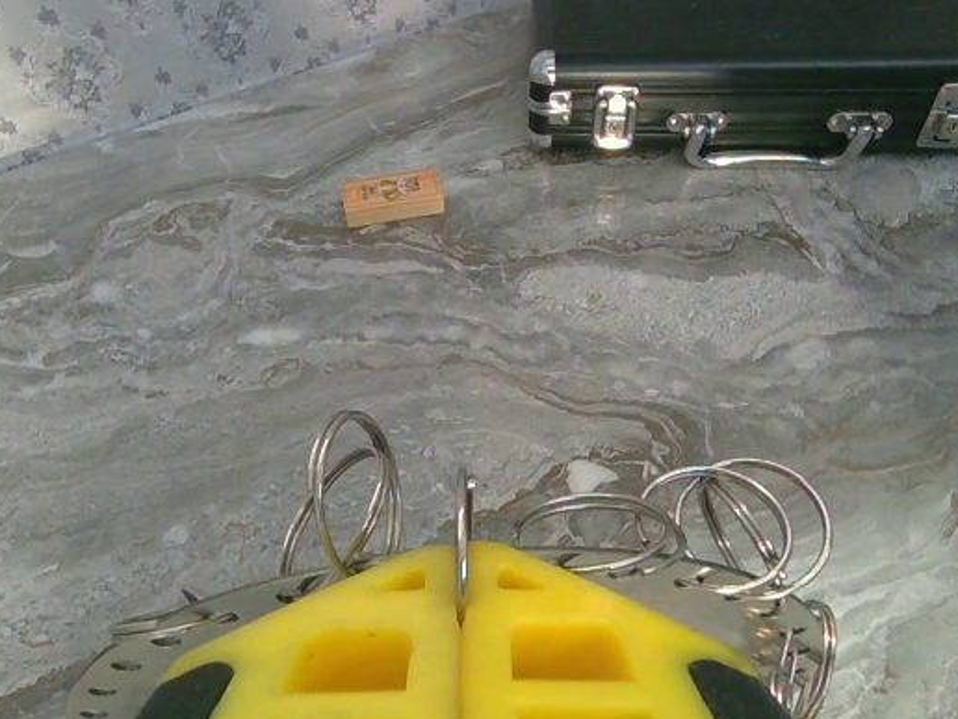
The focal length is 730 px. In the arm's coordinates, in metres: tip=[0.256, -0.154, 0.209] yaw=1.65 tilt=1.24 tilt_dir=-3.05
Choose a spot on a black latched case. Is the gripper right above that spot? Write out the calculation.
Black latched case: at (821, 51)
Where the gripper would land: below the image
Offset right in the image: about 0.211 m
Offset up in the image: about 0.367 m
Image right, in the arm's axes = (cos(yaw), sin(yaw)) = (cos(1.65), sin(1.65)) = (-0.079, 0.997)
Image up, in the arm's axes = (-sin(yaw), cos(yaw)) = (-0.997, -0.079)
Move = offset right * image right + offset up * image up = 0.211 * (-0.079, 0.997) + 0.367 * (-0.997, -0.079) = (-0.383, 0.181) m
Target = tip + move = (0.256, -0.154) + (-0.383, 0.181) = (-0.127, 0.027) m
Length of the move = sqrt((-0.383)^2 + 0.181^2) = 0.424 m
Lined up (within 0.02 m)? 0.424 >= 0.02, so no
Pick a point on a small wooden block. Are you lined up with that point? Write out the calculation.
Small wooden block: at (401, 196)
Where the gripper would land: below the image
Offset right in the image: about -0.039 m
Offset up in the image: about 0.321 m
Image right, in the arm's axes = (cos(yaw), sin(yaw)) = (cos(1.65), sin(1.65)) = (-0.079, 0.997)
Image up, in the arm's axes = (-sin(yaw), cos(yaw)) = (-0.997, -0.079)
Move = offset right * image right + offset up * image up = -0.039 * (-0.079, 0.997) + 0.321 * (-0.997, -0.079) = (-0.317, -0.064) m
Target = tip + move = (0.256, -0.154) + (-0.317, -0.064) = (-0.061, -0.218) m
Length of the move = sqrt((-0.317)^2 + (-0.064)^2) = 0.323 m
Lined up (within 0.02 m)? 0.323 >= 0.02, so no
